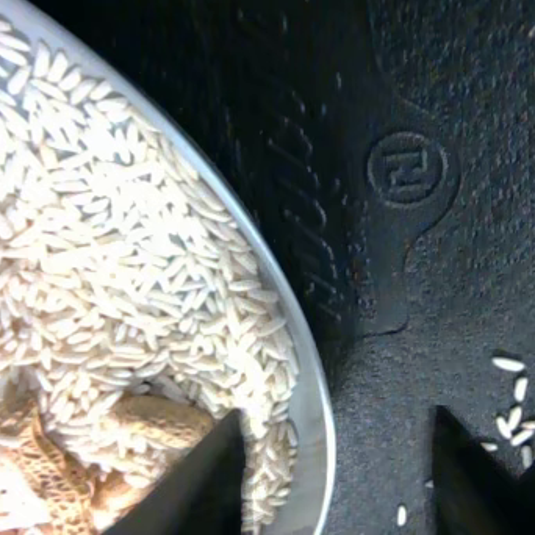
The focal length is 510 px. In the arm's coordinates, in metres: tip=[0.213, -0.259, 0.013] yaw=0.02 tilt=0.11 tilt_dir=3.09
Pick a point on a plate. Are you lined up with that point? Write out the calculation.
Plate: pixel (315, 402)
Where the gripper would land: (347, 368)
Error right in the picture ≈ -0.007 m
Error up in the picture ≈ -0.006 m
Picture right, in the arm's axes = (cos(yaw), sin(yaw)) = (cos(0.02), sin(0.02)) = (1.000, 0.020)
Picture up, in the arm's axes = (-sin(yaw), cos(yaw)) = (-0.020, 1.000)
Move = error right · picture right + error up · picture up = -0.007 · (1.000, 0.020) + (-0.006) · (-0.020, 1.000) = (-0.007, -0.006) m
Target = tip + move = (0.213, -0.259) + (-0.007, -0.006) = (0.206, -0.265) m
Length of the move = √((-0.007)² + (-0.006)²) = 0.009 m
Lined up (within 0.02 m)? 0.009 < 0.02, so yes
